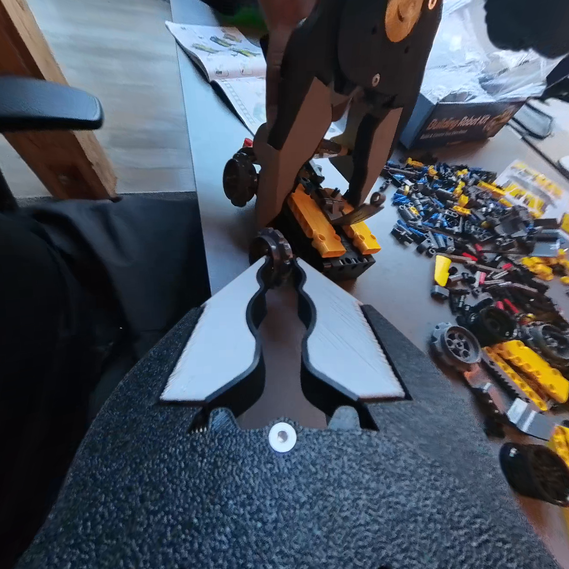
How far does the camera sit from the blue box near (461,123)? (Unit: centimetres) 33.4cm
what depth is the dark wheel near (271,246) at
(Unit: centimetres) 14.4cm
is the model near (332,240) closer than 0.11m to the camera nope
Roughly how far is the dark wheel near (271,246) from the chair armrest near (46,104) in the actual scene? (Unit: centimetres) 36.4cm
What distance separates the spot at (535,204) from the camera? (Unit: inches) 13.3in
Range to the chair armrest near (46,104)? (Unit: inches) 11.2in
